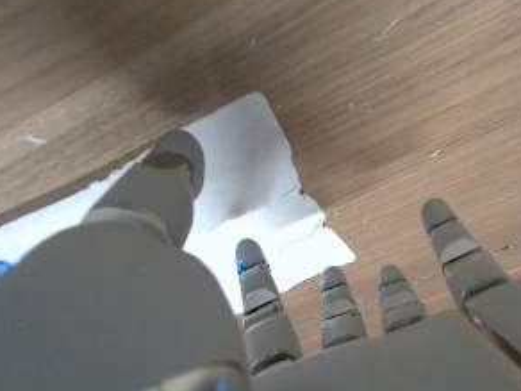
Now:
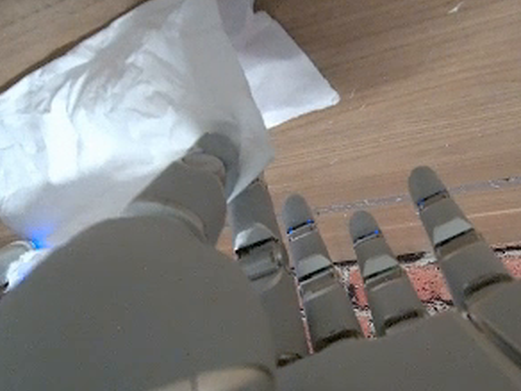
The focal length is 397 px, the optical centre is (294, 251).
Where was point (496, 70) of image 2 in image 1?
[475, 180]
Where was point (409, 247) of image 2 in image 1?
hidden
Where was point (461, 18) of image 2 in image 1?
[440, 158]
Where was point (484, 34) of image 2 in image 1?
[459, 162]
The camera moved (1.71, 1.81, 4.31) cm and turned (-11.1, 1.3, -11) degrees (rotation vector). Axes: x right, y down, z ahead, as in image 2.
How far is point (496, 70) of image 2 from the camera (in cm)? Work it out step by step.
Match in image 1: (475, 180)
Lens distortion: small, but non-square pixels can throw off triangulation
Depth: about 20.6 cm
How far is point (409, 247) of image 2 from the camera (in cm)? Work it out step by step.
Match in image 1: hidden, so can't triangulate
Depth: about 57.5 cm
